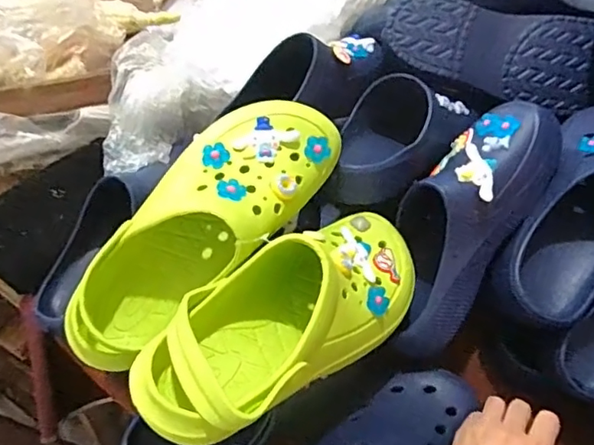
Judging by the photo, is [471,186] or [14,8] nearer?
[471,186]

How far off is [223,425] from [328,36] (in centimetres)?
52.2

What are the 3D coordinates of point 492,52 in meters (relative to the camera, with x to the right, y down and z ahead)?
(0.228, -0.199, 0.635)

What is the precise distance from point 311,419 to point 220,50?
46.9cm

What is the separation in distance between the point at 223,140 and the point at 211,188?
0.06m

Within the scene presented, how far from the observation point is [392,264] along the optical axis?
1.663 ft

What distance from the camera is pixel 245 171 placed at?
48.3 cm

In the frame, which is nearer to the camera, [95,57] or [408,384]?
[408,384]

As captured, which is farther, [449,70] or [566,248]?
[449,70]

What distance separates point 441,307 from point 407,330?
39 mm

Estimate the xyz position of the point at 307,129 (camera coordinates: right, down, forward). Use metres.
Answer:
(0.010, -0.086, 0.501)

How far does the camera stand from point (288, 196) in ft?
1.57

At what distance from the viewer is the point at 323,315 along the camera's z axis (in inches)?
16.26

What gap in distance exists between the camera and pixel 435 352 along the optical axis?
52.5cm

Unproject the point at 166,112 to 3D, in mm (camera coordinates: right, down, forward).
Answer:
(-149, -125, 621)

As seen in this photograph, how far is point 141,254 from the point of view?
49.9cm

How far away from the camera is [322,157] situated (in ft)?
1.65

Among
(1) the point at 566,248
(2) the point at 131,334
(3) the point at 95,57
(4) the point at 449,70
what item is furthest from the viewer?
(3) the point at 95,57

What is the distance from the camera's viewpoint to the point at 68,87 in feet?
2.31

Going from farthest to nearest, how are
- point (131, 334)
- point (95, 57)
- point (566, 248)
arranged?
point (95, 57) > point (566, 248) > point (131, 334)

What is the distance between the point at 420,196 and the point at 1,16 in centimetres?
56.8

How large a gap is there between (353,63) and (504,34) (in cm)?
18.1

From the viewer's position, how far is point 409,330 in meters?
0.51
